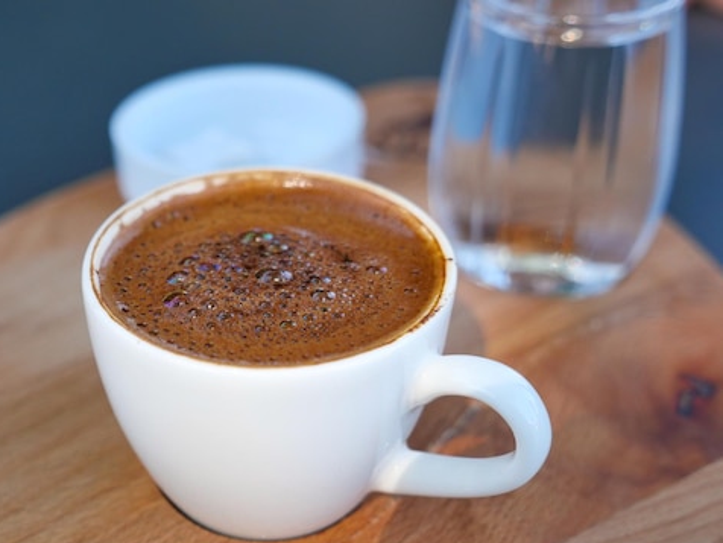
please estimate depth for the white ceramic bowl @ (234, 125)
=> 417 millimetres
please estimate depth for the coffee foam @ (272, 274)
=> 293 millimetres
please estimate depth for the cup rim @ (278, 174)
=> 320 millimetres
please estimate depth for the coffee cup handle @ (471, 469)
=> 287 millimetres
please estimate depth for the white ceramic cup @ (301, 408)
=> 271 millimetres
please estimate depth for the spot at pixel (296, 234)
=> 307 millimetres
